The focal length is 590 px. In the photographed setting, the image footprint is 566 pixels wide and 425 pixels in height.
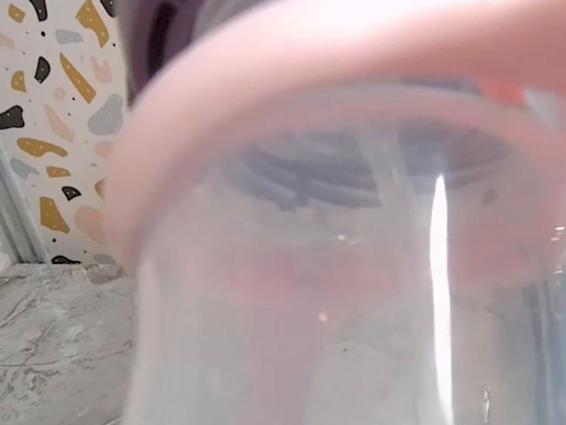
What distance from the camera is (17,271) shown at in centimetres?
85.7

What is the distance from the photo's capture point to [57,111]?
82.9 cm

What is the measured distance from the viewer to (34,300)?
0.78 m

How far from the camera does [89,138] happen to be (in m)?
0.83

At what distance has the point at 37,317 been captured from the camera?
73.6 centimetres

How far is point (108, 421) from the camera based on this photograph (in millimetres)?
551

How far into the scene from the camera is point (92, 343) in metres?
0.67
